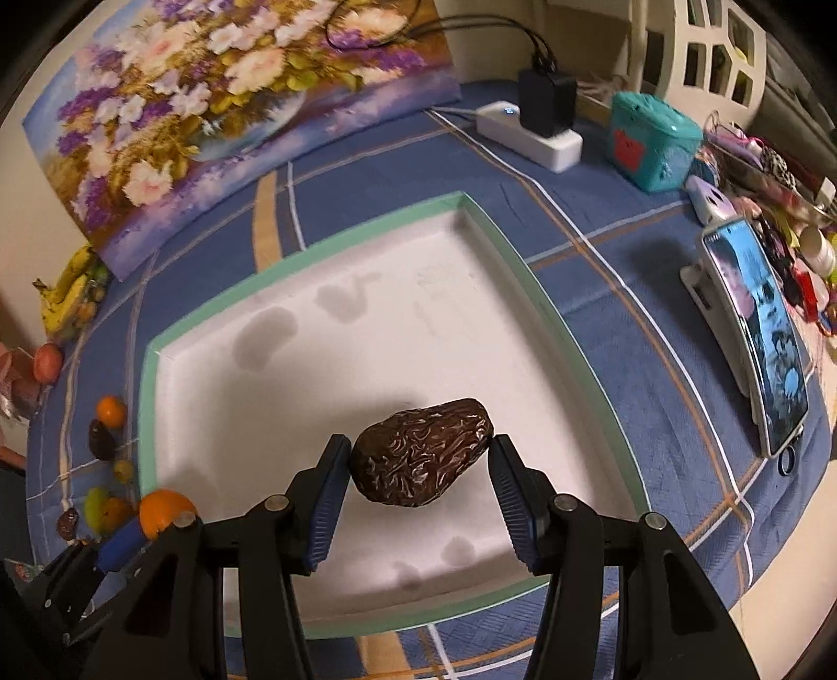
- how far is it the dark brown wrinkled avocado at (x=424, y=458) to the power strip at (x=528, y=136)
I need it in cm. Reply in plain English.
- The dark brown wrinkled avocado and the power strip are 29.6 centimeters apart.
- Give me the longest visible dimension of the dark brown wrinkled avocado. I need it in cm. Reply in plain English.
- Along its longest axis, the dark brown wrinkled avocado measures 5.6 centimeters.
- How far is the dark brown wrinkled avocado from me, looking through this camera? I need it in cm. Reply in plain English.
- Looking through the camera, the dark brown wrinkled avocado is about 10.5 centimeters away.
